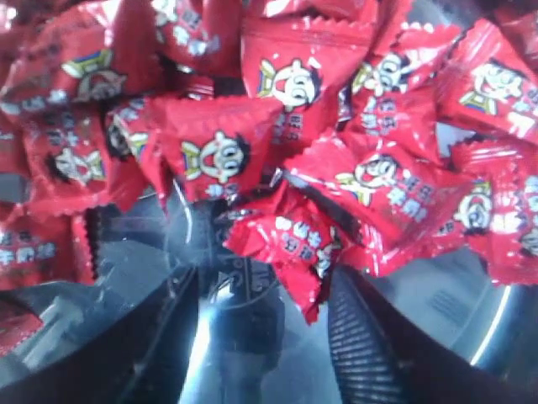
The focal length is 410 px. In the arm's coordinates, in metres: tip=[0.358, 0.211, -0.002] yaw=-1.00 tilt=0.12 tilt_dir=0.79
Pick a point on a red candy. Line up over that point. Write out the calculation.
Red candy: pixel (299, 61)
Going straight down, the gripper lands at: (266, 278)
Offset right in the image ≈ 0.007 m
Offset up in the image ≈ 0.065 m
Image right, in the arm's axes = (cos(yaw), sin(yaw)) = (cos(-1.00), sin(-1.00)) = (0.540, -0.841)
Image up, in the arm's axes = (-sin(yaw), cos(yaw)) = (0.841, 0.540)
Move = offset right * image right + offset up * image up = 0.007 * (0.540, -0.841) + 0.065 * (0.841, 0.540) = (0.058, 0.029) m
Target = tip + move = (0.358, 0.211) + (0.058, 0.029) = (0.416, 0.240) m
Distance to move = sqrt(0.058^2 + 0.029^2) = 0.065 m
Lined up before moving (within 0.02 m)? 0.065 >= 0.02, so no
